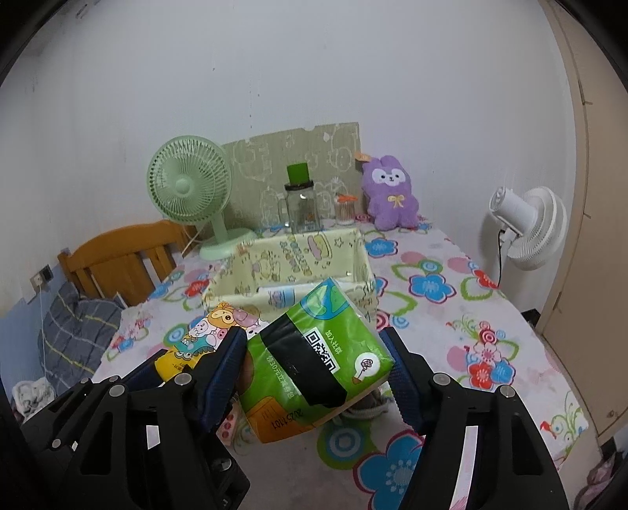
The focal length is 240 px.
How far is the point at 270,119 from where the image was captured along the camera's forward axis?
1.901 ft

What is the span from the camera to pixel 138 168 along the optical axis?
0.623m

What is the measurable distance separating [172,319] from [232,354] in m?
0.377

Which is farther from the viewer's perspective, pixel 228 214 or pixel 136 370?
pixel 228 214

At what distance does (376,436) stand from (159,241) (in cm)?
84.1

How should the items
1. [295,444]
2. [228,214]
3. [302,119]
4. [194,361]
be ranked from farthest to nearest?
1. [228,214]
2. [302,119]
3. [295,444]
4. [194,361]

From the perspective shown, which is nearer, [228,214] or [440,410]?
[440,410]

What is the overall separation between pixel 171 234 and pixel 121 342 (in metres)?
0.457

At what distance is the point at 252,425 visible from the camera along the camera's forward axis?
93 mm

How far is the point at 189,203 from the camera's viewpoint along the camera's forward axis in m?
0.472

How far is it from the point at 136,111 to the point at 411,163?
3.015 ft

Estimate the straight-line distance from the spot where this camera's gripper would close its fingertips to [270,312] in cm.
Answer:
13.2

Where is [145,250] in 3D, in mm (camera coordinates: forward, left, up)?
(748, 623, 69)

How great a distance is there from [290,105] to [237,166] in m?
0.238

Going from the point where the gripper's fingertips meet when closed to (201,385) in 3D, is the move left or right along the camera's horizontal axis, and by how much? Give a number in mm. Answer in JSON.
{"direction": "left", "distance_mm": 39}

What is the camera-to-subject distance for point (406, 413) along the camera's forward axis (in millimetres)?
70

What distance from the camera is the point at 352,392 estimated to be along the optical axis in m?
0.089

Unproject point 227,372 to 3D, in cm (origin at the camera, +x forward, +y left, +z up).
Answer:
(8.5, 3.3, -4.1)

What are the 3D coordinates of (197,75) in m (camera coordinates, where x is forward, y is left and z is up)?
(0.489, 0.345, 0.578)

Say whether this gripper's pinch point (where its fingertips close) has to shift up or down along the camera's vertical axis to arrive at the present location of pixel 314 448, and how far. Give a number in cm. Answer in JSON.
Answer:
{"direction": "down", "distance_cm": 13.2}

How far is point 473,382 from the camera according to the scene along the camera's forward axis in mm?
200

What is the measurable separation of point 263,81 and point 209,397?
0.732 m

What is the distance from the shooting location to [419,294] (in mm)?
349

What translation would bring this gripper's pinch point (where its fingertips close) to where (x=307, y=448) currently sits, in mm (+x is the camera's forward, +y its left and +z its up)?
(52, 6, -133)

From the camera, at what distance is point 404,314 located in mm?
320

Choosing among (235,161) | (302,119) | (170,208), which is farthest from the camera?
(235,161)

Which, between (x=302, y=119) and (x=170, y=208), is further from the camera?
(x=302, y=119)
